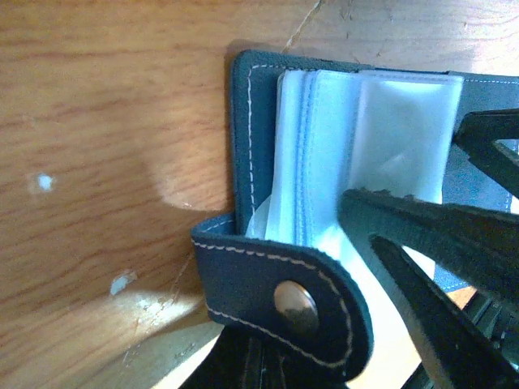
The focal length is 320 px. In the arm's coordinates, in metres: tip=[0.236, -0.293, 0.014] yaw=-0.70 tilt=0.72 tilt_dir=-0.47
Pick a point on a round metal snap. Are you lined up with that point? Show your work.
Round metal snap: pixel (297, 301)
Where the gripper would land if lowered vertically: (248, 302)
Offset right in the picture ≈ -0.015 m (measured in the arm's xy plane; from this camera angle, the point appears right of the landing spot)
Offset up in the picture ≈ 0.025 m
Picture right, in the arm's axes = (cos(yaw), sin(yaw)) = (cos(-0.70), sin(-0.70)) = (0.765, -0.644)
Picture up, in the arm's axes = (-sin(yaw), cos(yaw)) = (0.644, 0.765)
Move = offset right · picture right + offset up · picture up = -0.015 · (0.765, -0.644) + 0.025 · (0.644, 0.765) = (0.005, 0.029) m
Goal = tip + move = (0.236, -0.293) + (0.005, 0.029) = (0.241, -0.264) m
Length of the move = √(0.005² + 0.029²) = 0.029 m
Lined up (within 0.02 m)? 0.029 ≥ 0.02, so no
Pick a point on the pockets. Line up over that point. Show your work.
Pockets: pixel (381, 138)
Where the gripper would land if lowered vertically: (248, 302)
Offset right in the picture ≈ 0.040 m
Offset up in the picture ≈ 0.049 m
Picture right, in the arm's axes = (cos(yaw), sin(yaw)) = (cos(-0.70), sin(-0.70)) = (0.765, -0.644)
Picture up, in the arm's axes = (-sin(yaw), cos(yaw)) = (0.644, 0.765)
Move = offset right · picture right + offset up · picture up = 0.040 · (0.765, -0.644) + 0.049 · (0.644, 0.765) = (0.062, 0.012) m
Goal = tip + move = (0.236, -0.293) + (0.062, 0.012) = (0.298, -0.281) m
Length of the move = √(0.062² + 0.012²) = 0.063 m
Lined up before moving (within 0.02 m)? 0.063 ≥ 0.02, so no
